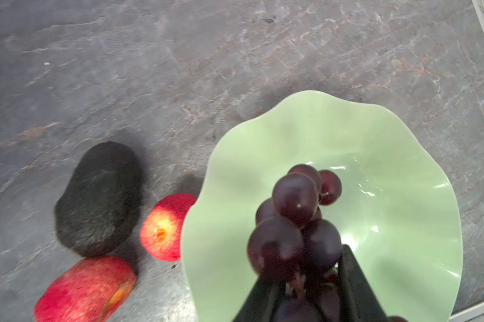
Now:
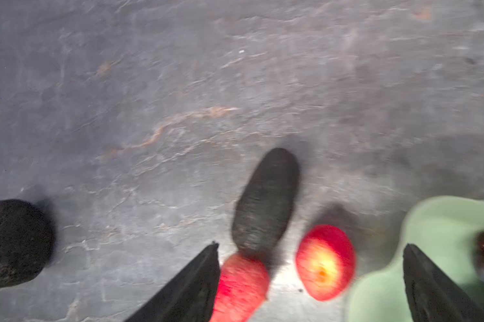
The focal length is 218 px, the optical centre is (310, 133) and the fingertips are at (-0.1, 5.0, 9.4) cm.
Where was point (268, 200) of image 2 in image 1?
[90, 191]
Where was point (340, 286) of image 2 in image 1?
[177, 237]
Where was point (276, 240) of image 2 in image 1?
[117, 226]
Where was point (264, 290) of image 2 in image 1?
[117, 279]
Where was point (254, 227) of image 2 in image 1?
[80, 222]
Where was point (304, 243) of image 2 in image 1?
[147, 217]
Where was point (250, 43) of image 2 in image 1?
[55, 52]
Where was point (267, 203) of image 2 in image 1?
[89, 194]
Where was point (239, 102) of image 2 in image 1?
[59, 115]
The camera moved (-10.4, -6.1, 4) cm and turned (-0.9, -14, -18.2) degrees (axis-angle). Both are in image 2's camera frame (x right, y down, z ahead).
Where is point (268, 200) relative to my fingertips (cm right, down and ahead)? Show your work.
Match in image 1: (90, 191)
Lens distortion: small
Corrected for the turn = (90, 191) rotated by (0.9, 14, 18.2) degrees = (173, 126)
Disparity in x = 173 - 268 = -95 px
Pixels from centre = 173 - 310 = -137 px
Depth = (focal length * move right - pixels from centre * move ahead) / disparity = (218 * (-10.4) - (-137) * 4) / (-95) = (-2267.2 - (-548)) / (-95) = -1719.2 / (-95) = 18.1 cm
Right of the camera ~ -3.5 cm
Down from the camera ~ 5.2 cm
Offset = (right, down, depth) - fingertips = (-3.5, 5.2, 18.1) - (-0.1, 5.0, 9.4) = (-3.4, 0.2, 8.7) cm
Between the fingers? no
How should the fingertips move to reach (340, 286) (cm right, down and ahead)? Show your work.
Match in image 1: (177, 237)
Lens distortion: small
Corrected for the turn = (177, 237) rotated by (0.9, 14, 18.2) degrees = (220, 188)
Disparity in x = 220 - 340 = -120 px
Pixels from centre = 220 - 310 = -90 px
Depth = (focal length * move right - pixels from centre * move ahead) / disparity = (218 * (-10.4) - (-90) * 4) / (-120) = (-2267.2 - (-360)) / (-120) = -1907.2 / (-120) = 15.9 cm
Right of the camera ~ 2.2 cm
Down from the camera ~ 10.5 cm
Offset = (right, down, depth) - fingertips = (2.2, 10.5, 15.9) - (-0.1, 5.0, 9.4) = (2.3, 5.5, 6.5) cm
Between the fingers? no
